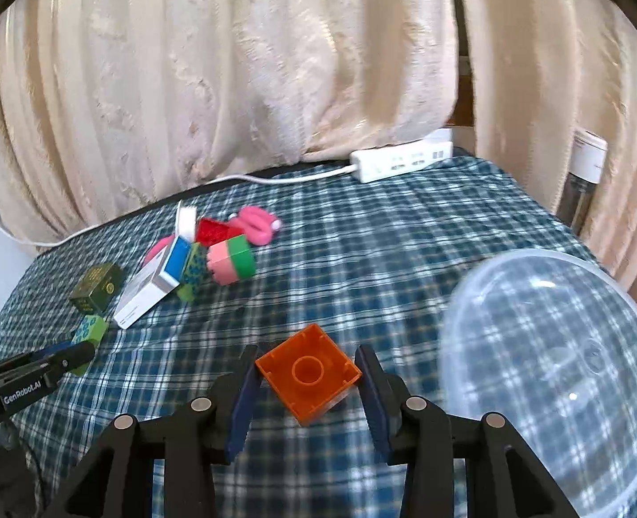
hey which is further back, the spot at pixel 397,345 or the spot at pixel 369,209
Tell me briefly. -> It's the spot at pixel 369,209.
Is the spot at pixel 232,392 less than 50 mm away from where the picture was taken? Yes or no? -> No.
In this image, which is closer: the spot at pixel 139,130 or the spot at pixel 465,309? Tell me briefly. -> The spot at pixel 465,309 is nearer the lens.
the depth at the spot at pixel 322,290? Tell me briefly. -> Close to 238 mm.
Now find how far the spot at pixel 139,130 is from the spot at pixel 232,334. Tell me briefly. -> My estimate is 453 mm.
